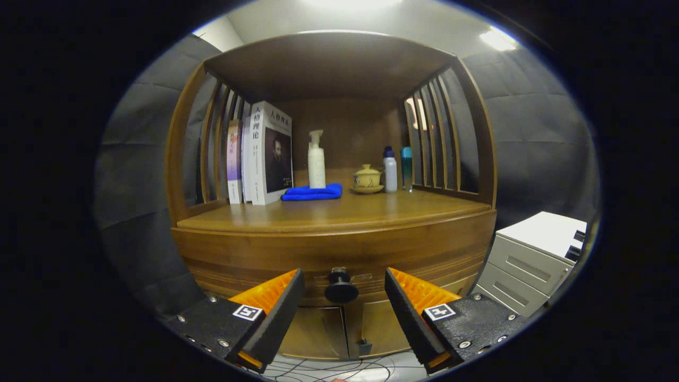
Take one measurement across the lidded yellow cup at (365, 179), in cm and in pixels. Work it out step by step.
True span ≈ 6.8 cm
Endpoints: (353, 179), (380, 179)
Apparent span = 380 − 353 = 27 px
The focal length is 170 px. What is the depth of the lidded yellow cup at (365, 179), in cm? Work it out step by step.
Distance from the camera = focal length × true span / apparent span = 170 × 6.8 / 27 = 42.8 cm
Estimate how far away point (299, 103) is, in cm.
49.1
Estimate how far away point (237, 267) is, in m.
0.183
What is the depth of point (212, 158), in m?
0.298
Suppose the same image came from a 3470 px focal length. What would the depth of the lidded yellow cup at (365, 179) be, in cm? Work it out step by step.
Distance from the camera = focal length × true span / apparent span = 3470 × 6.8 / 27 = 873.9 cm
